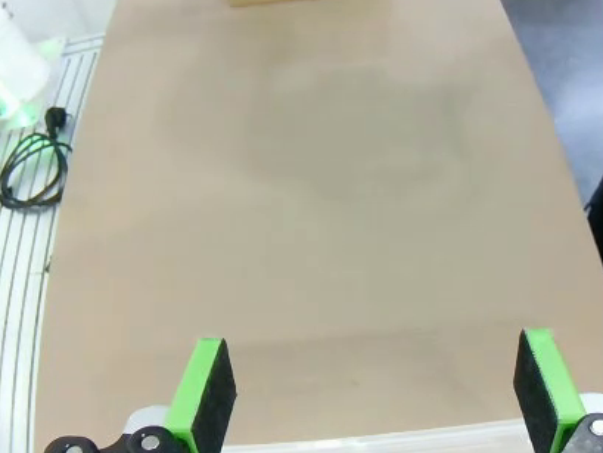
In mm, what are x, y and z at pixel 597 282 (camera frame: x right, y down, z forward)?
(289, 59, 472)

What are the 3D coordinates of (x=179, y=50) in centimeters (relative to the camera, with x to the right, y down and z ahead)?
(-17.8, -24.5, 72.4)

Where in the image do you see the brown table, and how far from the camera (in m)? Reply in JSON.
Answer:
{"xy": [323, 155], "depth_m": 0.597}

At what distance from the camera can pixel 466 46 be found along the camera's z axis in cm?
65.0

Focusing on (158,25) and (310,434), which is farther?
(158,25)

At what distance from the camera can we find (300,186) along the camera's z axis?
581mm

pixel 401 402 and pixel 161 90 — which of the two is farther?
pixel 161 90

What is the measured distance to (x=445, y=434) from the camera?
1.420ft

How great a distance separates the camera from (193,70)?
0.698 metres

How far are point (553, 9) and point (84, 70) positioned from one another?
183.3 centimetres

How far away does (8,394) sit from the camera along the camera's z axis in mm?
655

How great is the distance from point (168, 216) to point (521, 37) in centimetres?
174.2

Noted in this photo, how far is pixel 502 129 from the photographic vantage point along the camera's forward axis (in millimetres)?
577

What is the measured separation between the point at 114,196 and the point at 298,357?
0.296m

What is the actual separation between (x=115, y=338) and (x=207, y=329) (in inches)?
3.97

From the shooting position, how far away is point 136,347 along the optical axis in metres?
0.519

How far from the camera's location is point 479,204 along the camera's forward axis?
53.6cm

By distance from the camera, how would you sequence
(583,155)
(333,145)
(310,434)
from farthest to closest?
1. (583,155)
2. (333,145)
3. (310,434)
